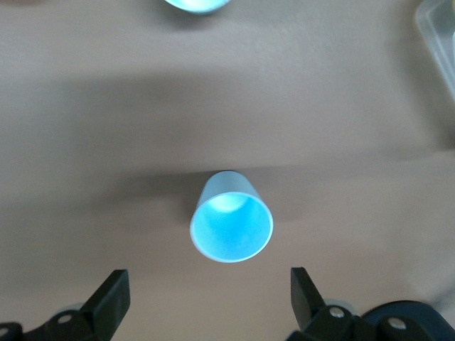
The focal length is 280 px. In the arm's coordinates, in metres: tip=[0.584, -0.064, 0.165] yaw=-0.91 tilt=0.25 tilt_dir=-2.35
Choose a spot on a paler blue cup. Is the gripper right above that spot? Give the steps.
Paler blue cup: pixel (231, 227)
Spot straight below the gripper: (212, 193)
Error right in the image ~ 0.018 m
Error up in the image ~ -0.056 m
Image right, in the arm's axes = (cos(yaw), sin(yaw)) = (cos(-0.91), sin(-0.91)) = (0.614, -0.790)
Image up, in the arm's axes = (-sin(yaw), cos(yaw)) = (0.790, 0.614)
Move = error right * image right + error up * image up = 0.018 * (0.614, -0.790) + (-0.056) * (0.790, 0.614) = (-0.033, -0.049) m
Target = tip + move = (0.584, -0.064) + (-0.033, -0.049) = (0.551, -0.113) m
Distance to move = sqrt((-0.033)**2 + (-0.049)**2) = 0.059 m
Lined up (within 0.02 m)? 0.059 >= 0.02, so no
